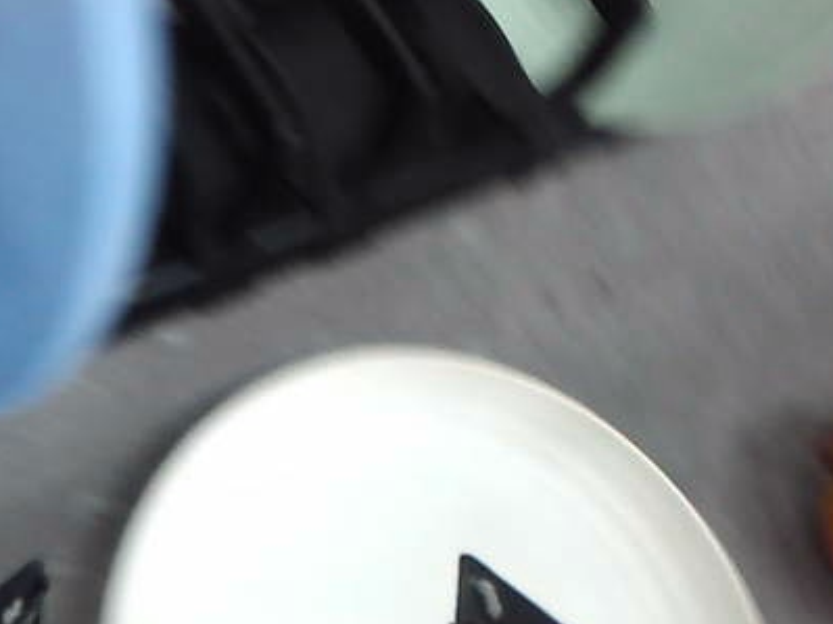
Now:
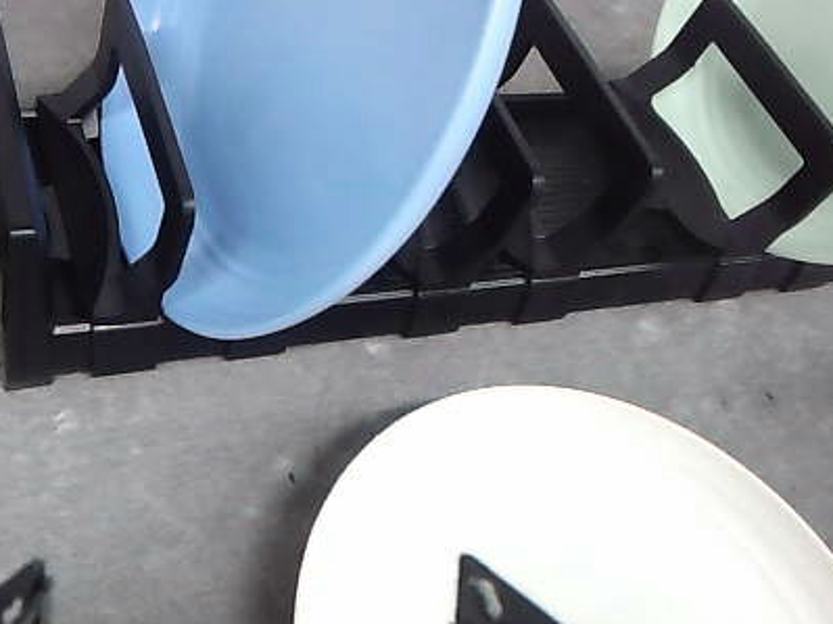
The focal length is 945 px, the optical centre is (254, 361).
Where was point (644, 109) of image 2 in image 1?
out of view
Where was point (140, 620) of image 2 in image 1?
out of view
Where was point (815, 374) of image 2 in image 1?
[647, 244]
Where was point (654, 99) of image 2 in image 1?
out of view
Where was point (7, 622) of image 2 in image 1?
on the gripper
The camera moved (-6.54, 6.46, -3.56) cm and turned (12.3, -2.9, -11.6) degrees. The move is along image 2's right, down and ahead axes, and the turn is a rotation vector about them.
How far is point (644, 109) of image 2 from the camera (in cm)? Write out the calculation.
Match in image 1: out of view, so can't triangulate
Depth by eye ≈ 44.5 cm
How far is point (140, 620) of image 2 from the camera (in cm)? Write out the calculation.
Match in image 1: out of view, so can't triangulate
Depth by eye ≈ 29.3 cm
